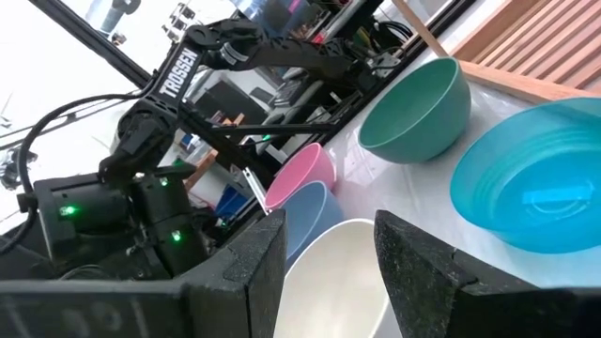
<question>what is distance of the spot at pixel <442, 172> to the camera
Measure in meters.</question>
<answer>0.344 m</answer>
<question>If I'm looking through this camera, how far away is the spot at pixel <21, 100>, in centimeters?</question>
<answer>310.6 cm</answer>
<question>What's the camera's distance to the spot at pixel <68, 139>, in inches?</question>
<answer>140.6 in</answer>
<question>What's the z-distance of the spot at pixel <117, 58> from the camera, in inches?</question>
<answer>27.6 in</answer>
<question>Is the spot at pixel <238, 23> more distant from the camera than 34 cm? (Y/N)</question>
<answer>Y</answer>
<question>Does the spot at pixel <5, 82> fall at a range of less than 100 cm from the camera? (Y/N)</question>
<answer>N</answer>
